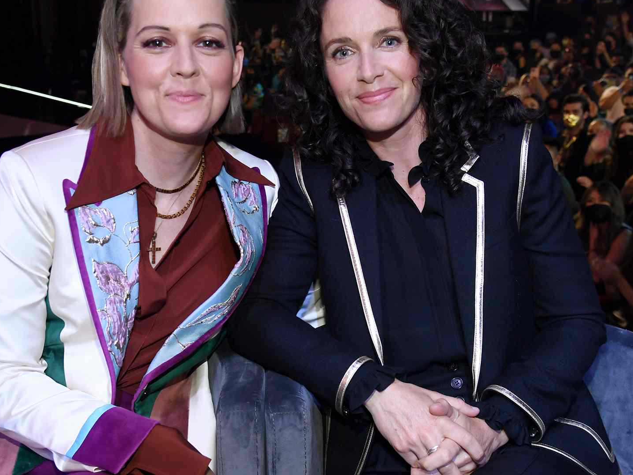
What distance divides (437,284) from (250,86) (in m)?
2.10

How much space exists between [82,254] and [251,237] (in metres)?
0.37

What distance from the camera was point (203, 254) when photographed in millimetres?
1578

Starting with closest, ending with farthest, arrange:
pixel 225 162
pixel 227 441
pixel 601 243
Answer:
pixel 227 441 → pixel 225 162 → pixel 601 243

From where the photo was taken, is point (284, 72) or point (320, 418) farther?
point (284, 72)

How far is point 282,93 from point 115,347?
91 centimetres

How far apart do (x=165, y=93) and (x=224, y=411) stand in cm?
63

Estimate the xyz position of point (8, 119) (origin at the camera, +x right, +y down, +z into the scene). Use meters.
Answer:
(-1.88, -0.72, 4.54)

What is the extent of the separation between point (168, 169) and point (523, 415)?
33.7 inches

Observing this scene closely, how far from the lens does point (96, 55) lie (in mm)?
1571

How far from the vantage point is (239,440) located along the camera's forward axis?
1.41 m

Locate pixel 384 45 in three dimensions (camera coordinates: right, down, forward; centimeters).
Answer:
(14, -39, 158)

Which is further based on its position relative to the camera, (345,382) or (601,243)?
(601,243)

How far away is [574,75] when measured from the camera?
3.44 m

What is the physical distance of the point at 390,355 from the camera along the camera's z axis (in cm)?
158

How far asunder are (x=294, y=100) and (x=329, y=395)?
70 cm

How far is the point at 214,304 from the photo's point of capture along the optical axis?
1.53 metres

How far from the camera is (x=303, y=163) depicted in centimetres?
172

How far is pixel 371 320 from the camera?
5.13 ft

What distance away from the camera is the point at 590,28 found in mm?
3414

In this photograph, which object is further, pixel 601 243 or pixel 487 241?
pixel 601 243

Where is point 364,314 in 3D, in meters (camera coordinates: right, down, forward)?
(0.10, 0.16, 1.58)

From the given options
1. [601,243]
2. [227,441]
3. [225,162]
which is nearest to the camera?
[227,441]
